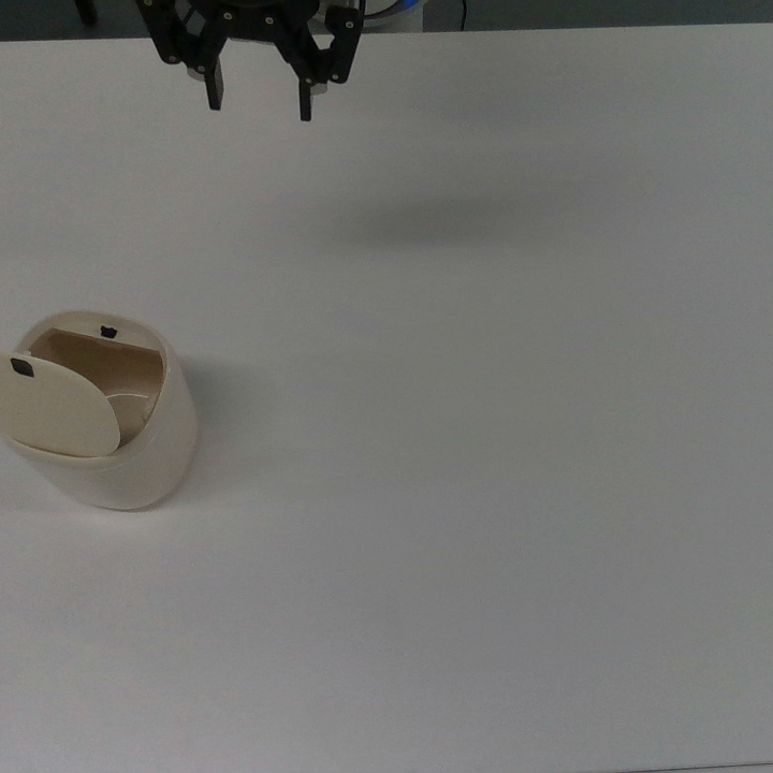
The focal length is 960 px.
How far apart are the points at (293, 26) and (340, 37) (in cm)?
3.0
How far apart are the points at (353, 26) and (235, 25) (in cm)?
7.5
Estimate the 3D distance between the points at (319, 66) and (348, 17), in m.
0.053
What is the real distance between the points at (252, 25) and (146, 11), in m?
0.065
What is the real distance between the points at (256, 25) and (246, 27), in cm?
0.7
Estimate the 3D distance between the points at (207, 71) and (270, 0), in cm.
10.2
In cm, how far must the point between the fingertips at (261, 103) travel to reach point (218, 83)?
3.3
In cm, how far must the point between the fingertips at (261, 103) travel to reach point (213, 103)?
3.4
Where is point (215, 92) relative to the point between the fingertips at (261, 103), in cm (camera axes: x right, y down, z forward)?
-2.8, -0.1, -2.0
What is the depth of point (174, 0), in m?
0.592
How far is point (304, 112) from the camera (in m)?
0.667
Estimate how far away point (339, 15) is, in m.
0.595
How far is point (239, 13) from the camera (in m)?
0.589
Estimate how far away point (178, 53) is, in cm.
62.2
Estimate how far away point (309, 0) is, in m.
0.579
